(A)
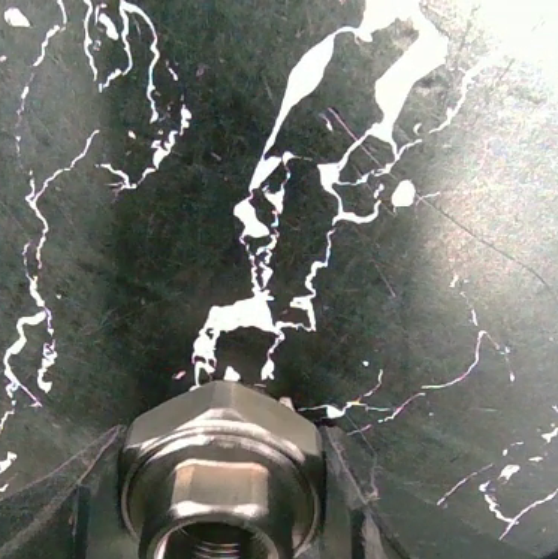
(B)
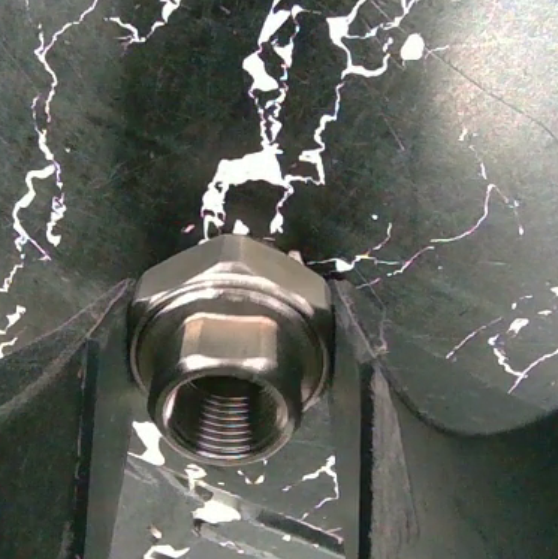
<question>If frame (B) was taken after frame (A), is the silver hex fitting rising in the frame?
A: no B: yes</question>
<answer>B: yes</answer>
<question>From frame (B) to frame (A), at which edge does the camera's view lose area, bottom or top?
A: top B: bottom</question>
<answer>B: bottom</answer>
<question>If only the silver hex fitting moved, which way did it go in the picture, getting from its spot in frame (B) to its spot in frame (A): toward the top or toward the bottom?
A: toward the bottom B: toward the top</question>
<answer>A: toward the bottom</answer>
